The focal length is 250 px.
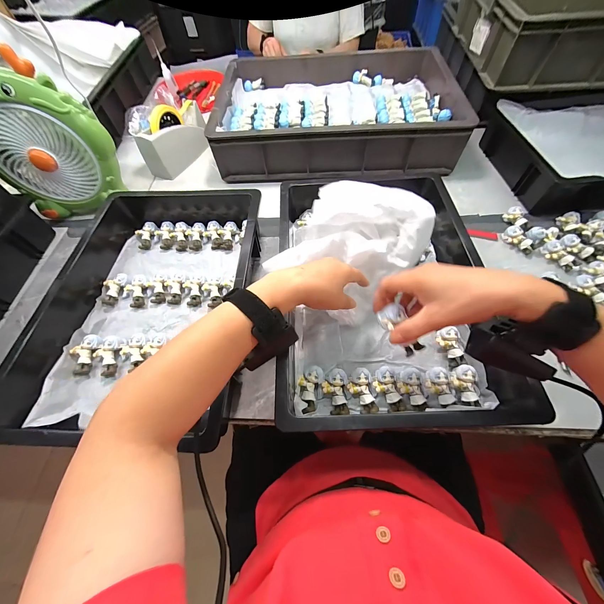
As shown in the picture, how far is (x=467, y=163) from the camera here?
625mm

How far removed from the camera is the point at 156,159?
0.634 metres

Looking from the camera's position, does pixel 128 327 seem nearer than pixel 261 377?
No

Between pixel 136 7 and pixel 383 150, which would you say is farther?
pixel 136 7

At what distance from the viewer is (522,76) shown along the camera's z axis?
0.536 meters

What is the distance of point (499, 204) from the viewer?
1.864ft

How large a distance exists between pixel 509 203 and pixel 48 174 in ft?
3.222

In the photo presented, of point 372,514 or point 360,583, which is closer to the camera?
point 360,583

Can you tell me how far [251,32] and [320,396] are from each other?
1.365 meters

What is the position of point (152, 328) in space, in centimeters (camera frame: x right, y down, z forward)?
(-26.8, 4.8, 45.7)

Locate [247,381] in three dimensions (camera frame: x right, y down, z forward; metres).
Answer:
(-0.088, 0.127, 0.408)

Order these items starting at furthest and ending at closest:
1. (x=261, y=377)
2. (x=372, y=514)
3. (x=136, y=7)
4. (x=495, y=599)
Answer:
(x=136, y=7), (x=261, y=377), (x=372, y=514), (x=495, y=599)

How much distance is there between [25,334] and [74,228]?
14.19 inches

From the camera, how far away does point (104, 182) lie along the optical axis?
0.559 metres

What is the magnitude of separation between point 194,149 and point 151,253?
34.7cm

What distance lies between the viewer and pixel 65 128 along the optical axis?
470mm

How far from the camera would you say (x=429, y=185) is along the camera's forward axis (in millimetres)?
504

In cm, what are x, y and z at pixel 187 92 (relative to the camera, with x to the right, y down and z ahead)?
(-39.3, -71.6, 87.0)

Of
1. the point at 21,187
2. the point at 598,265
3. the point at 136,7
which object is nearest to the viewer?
the point at 598,265

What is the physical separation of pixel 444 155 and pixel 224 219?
0.516 meters

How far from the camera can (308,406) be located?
36.4 centimetres

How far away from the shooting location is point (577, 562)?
51.8cm

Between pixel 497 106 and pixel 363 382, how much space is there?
70.3 cm
